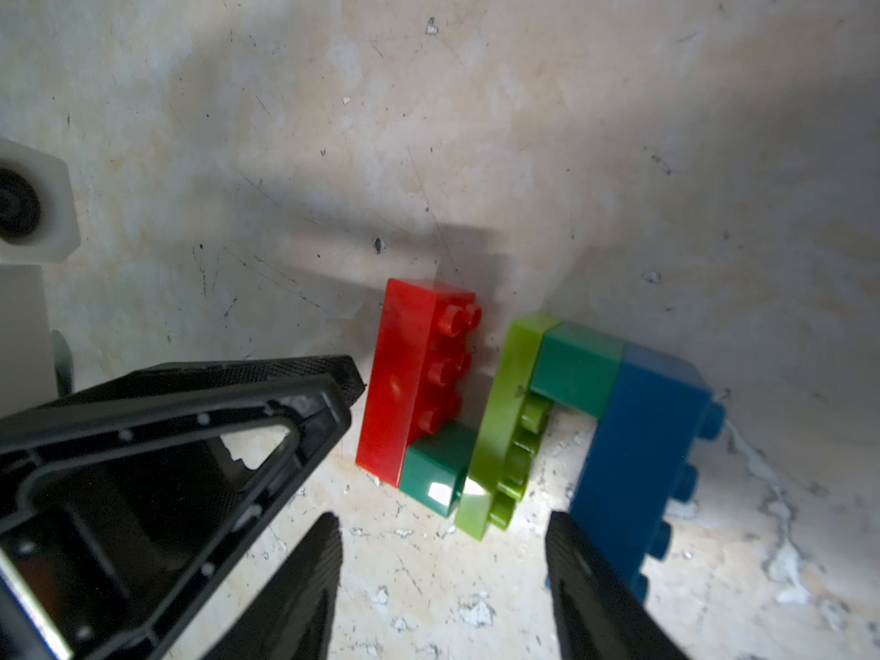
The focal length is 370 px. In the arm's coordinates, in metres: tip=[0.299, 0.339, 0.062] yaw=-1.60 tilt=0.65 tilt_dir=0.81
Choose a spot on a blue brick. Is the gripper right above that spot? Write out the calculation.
Blue brick: pixel (630, 457)
Spot straight below the gripper: (464, 499)
Error right in the picture ≈ 0.042 m
Error up in the picture ≈ 0.020 m
Picture right, in the arm's axes = (cos(yaw), sin(yaw)) = (cos(-1.60), sin(-1.60)) = (-0.029, -1.000)
Picture up, in the arm's axes = (-sin(yaw), cos(yaw)) = (1.000, -0.029)
Move = error right * picture right + error up * picture up = 0.042 * (-0.029, -1.000) + 0.020 * (1.000, -0.029) = (0.019, -0.043) m
New position = tip + move = (0.299, 0.339) + (0.019, -0.043) = (0.318, 0.296) m
Distance to move = sqrt(0.019^2 + (-0.043)^2) = 0.047 m
Lined up (within 0.02 m)? 0.047 >= 0.02, so no
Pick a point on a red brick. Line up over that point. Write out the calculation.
Red brick: pixel (401, 371)
Spot straight below the gripper: (464, 499)
Error right in the picture ≈ -0.023 m
Error up in the picture ≈ 0.034 m
Picture right, in the arm's axes = (cos(yaw), sin(yaw)) = (cos(-1.60), sin(-1.60)) = (-0.029, -1.000)
Picture up, in the arm's axes = (-sin(yaw), cos(yaw)) = (1.000, -0.029)
Move = error right * picture right + error up * picture up = -0.023 * (-0.029, -1.000) + 0.034 * (1.000, -0.029) = (0.035, 0.022) m
New position = tip + move = (0.299, 0.339) + (0.035, 0.022) = (0.334, 0.361) m
Distance to move = sqrt(0.035^2 + 0.022^2) = 0.041 m
Lined up before the move (within 0.02 m)? 0.041 >= 0.02, so no
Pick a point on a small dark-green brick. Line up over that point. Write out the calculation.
Small dark-green brick: pixel (434, 463)
Spot straight below the gripper: (464, 499)
Error right in the picture ≈ -0.010 m
Error up in the picture ≈ 0.008 m
Picture right, in the arm's axes = (cos(yaw), sin(yaw)) = (cos(-1.60), sin(-1.60)) = (-0.029, -1.000)
Picture up, in the arm's axes = (-sin(yaw), cos(yaw)) = (1.000, -0.029)
Move = error right * picture right + error up * picture up = -0.010 * (-0.029, -1.000) + 0.008 * (1.000, -0.029) = (0.008, 0.010) m
New position = tip + move = (0.299, 0.339) + (0.008, 0.010) = (0.307, 0.349) m
Distance to move = sqrt(0.008^2 + 0.010^2) = 0.013 m
Lined up before the move (within 0.02 m)? 0.013 < 0.02, so yes
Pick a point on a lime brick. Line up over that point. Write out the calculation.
Lime brick: pixel (501, 416)
Spot straight below the gripper: (464, 499)
Error right in the picture ≈ 0.011 m
Error up in the picture ≈ 0.025 m
Picture right, in the arm's axes = (cos(yaw), sin(yaw)) = (cos(-1.60), sin(-1.60)) = (-0.029, -1.000)
Picture up, in the arm's axes = (-sin(yaw), cos(yaw)) = (1.000, -0.029)
Move = error right * picture right + error up * picture up = 0.011 * (-0.029, -1.000) + 0.025 * (1.000, -0.029) = (0.025, -0.012) m
New position = tip + move = (0.299, 0.339) + (0.025, -0.012) = (0.324, 0.327) m
Distance to move = sqrt(0.025^2 + (-0.012)^2) = 0.028 m
Lined up before the move (within 0.02 m)? 0.028 >= 0.02, so no
